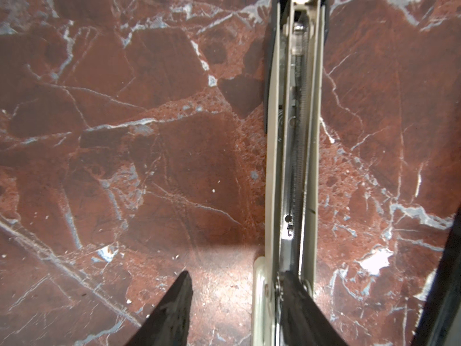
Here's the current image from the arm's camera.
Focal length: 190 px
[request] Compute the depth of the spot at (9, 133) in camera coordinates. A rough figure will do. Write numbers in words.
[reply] Five inches
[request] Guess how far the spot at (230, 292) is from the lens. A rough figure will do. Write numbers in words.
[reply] Five inches
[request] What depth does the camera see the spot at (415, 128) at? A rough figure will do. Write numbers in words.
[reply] Five inches
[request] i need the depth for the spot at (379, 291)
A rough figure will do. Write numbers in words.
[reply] Five inches
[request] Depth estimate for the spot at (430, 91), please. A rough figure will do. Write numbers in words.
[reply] Five inches
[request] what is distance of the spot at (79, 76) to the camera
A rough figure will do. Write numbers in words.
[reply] Five inches
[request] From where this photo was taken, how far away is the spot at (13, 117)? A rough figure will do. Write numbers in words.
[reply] Five inches
